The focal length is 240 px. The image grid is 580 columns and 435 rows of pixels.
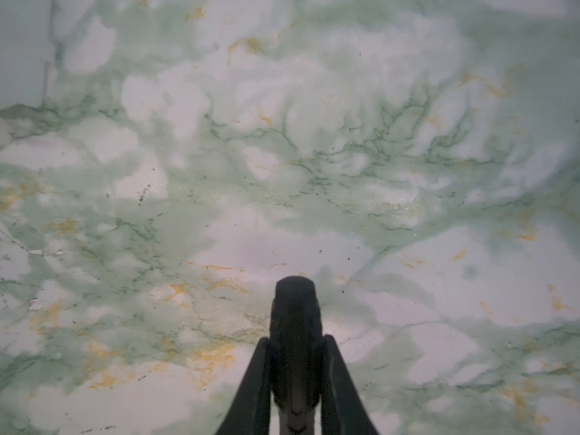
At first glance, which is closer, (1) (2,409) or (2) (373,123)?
(2) (373,123)

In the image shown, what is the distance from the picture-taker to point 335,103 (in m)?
0.144

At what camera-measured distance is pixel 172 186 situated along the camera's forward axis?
0.508 ft

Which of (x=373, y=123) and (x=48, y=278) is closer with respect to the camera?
(x=373, y=123)

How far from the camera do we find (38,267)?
0.546 feet

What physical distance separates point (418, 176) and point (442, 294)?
0.068 m

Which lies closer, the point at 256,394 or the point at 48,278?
the point at 256,394

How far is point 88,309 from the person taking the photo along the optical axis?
16.7 centimetres

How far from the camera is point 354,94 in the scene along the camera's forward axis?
14.3 cm

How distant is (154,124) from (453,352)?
0.752ft

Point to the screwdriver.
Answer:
(294,301)

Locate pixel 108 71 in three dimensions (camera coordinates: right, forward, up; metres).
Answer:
(-0.116, 0.150, 0.087)

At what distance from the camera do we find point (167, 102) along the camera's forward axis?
0.492 ft

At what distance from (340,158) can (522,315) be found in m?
0.138

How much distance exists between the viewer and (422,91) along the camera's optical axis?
0.141 m

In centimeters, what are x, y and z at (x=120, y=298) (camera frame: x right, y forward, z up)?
(-11.6, 16.5, -5.2)

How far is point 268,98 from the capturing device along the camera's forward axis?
0.479 ft

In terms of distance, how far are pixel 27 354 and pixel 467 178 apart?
315 millimetres
